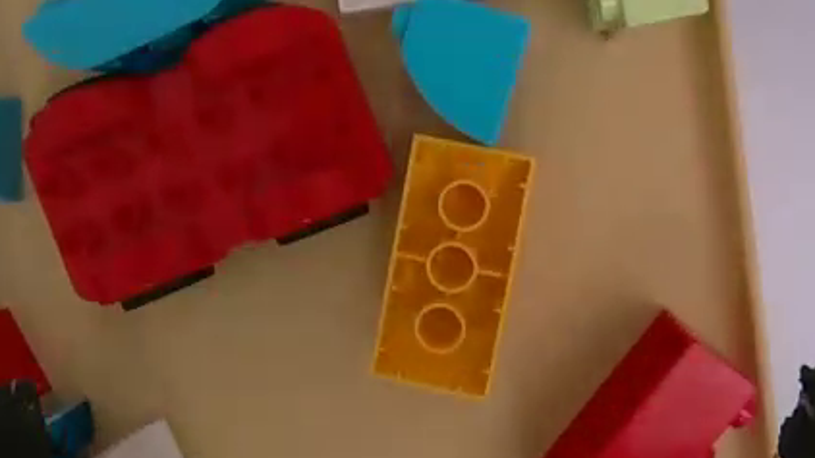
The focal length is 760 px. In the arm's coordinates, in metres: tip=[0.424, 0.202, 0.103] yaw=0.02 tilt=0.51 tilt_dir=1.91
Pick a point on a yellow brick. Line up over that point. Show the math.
Yellow brick: pixel (452, 265)
Where the gripper would land: (480, 296)
Offset right in the image ≈ -0.007 m
Offset up in the image ≈ 0.008 m
Image right, in the arm's axes = (cos(yaw), sin(yaw)) = (cos(0.02), sin(0.02)) = (1.000, 0.020)
Image up, in the arm's axes = (-sin(yaw), cos(yaw)) = (-0.020, 1.000)
Move = offset right * image right + offset up * image up = -0.007 * (1.000, 0.020) + 0.008 * (-0.020, 1.000) = (-0.007, 0.008) m
New position = tip + move = (0.424, 0.202) + (-0.007, 0.008) = (0.417, 0.210) m
Length of the move = sqrt((-0.007)^2 + 0.008^2) = 0.011 m
Already lined up (within 0.02 m)? 0.011 < 0.02, so yes
